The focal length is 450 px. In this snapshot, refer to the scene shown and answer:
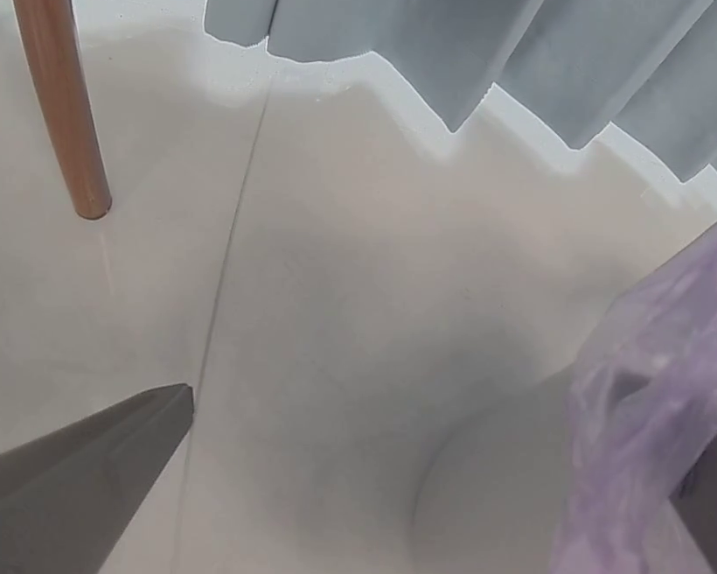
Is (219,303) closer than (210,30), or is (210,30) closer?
(219,303)

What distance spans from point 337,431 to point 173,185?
221mm

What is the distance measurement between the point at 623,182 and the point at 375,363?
0.456 meters

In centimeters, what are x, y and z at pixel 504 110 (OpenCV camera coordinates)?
(18.8, -22.0, 52.8)

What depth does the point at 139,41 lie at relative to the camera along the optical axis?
39.2 centimetres

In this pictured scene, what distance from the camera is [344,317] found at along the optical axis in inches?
13.62

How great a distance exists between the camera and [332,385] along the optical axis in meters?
0.322

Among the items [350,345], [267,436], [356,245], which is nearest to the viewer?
[267,436]

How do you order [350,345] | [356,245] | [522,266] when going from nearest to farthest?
1. [350,345]
2. [356,245]
3. [522,266]

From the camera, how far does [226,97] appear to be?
0.399 m

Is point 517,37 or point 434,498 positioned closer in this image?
point 434,498

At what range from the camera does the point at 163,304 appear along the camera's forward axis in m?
0.305

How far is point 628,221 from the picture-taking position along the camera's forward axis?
51.9 centimetres

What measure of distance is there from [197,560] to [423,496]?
0.482ft

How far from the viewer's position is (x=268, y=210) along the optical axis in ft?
1.195

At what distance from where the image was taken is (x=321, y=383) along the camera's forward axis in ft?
1.047

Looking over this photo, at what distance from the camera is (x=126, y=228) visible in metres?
0.316

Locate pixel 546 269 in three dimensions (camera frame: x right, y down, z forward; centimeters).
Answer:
(18.8, -1.3, 43.5)

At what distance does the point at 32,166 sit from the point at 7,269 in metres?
0.088

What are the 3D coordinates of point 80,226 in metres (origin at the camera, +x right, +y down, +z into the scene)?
(-0.204, -0.035, 0.304)

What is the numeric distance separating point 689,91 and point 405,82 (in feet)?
1.271

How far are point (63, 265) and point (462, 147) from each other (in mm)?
401

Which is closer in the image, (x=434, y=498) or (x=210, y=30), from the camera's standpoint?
(x=434, y=498)
